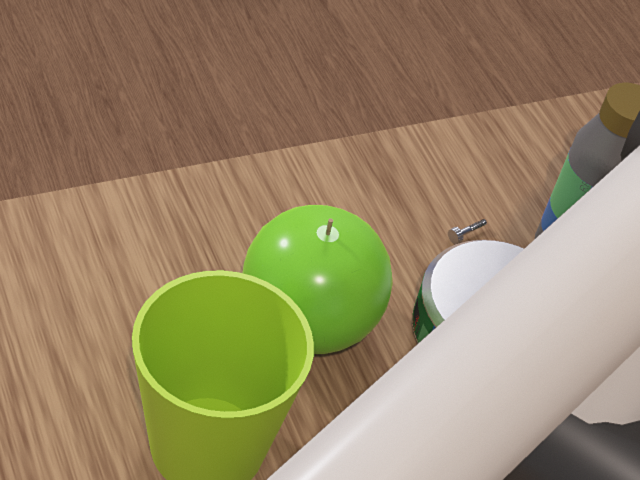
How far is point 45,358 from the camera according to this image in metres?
0.665

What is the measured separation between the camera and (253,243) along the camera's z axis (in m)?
0.669

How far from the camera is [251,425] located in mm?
565

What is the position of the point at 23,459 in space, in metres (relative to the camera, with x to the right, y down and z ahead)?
(-0.144, 0.107, 0.624)

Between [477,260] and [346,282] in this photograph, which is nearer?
[346,282]

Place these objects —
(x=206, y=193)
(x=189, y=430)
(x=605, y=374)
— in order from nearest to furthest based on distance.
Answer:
1. (x=605, y=374)
2. (x=189, y=430)
3. (x=206, y=193)

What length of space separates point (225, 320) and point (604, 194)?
0.887 feet

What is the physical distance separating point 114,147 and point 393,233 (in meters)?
1.287

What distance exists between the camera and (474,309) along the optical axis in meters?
0.377

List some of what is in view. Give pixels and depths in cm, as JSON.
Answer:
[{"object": "bolt", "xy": [459, 234], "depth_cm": 75.4}]

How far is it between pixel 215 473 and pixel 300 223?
0.443 feet

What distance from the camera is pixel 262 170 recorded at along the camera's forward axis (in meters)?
0.777

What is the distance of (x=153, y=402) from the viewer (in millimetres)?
570

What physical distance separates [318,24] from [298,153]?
1.500 meters

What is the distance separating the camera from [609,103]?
0.681m

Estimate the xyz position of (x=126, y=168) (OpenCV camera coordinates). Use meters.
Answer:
(-0.295, -0.109, 1.961)

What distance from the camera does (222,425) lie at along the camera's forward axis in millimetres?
559

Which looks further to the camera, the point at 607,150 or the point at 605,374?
the point at 607,150
